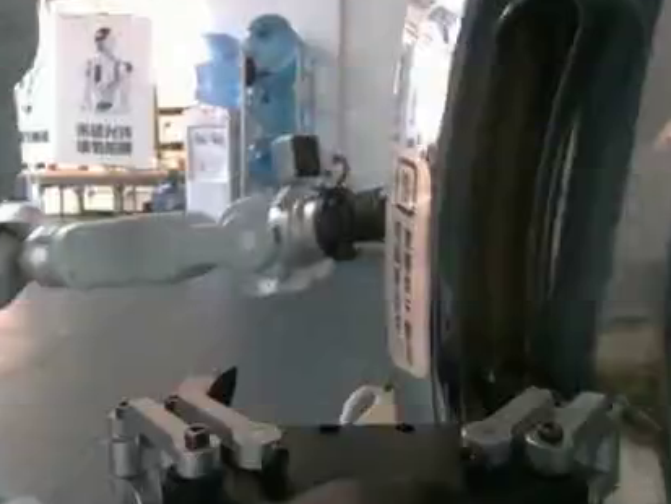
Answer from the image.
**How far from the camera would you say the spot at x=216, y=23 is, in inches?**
Roughly 131.4 in from the viewpoint.

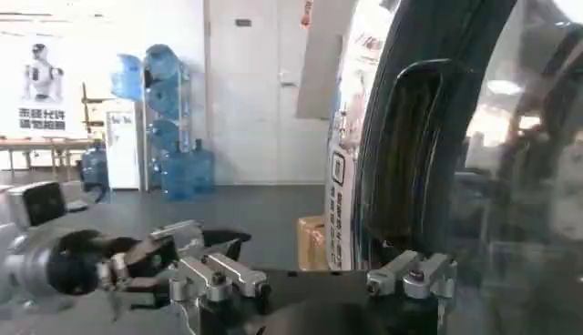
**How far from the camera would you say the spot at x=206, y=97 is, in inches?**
Roughly 120.4 in from the viewpoint.

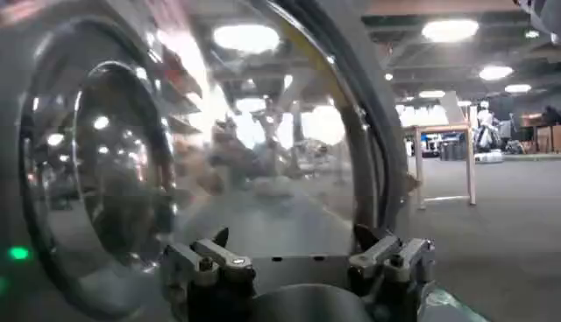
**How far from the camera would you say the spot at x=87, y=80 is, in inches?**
Roughly 18.8 in from the viewpoint.

